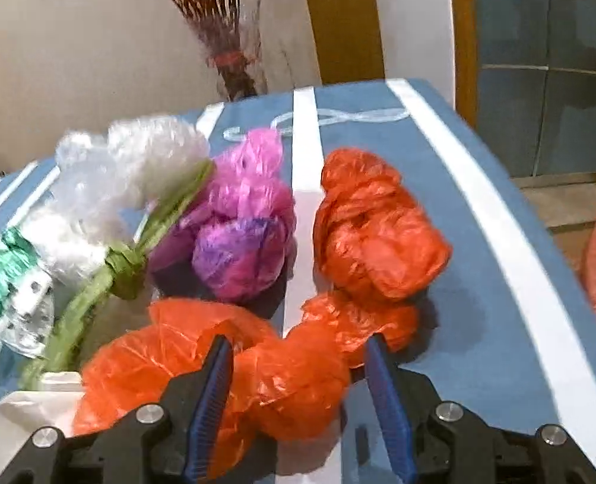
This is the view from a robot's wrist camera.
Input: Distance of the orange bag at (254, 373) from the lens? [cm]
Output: 12.6
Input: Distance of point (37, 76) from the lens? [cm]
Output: 80.9
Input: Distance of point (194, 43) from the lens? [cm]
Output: 80.5
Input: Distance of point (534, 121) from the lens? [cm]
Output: 119.8
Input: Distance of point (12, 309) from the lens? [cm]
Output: 19.3
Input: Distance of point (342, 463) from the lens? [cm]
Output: 13.2
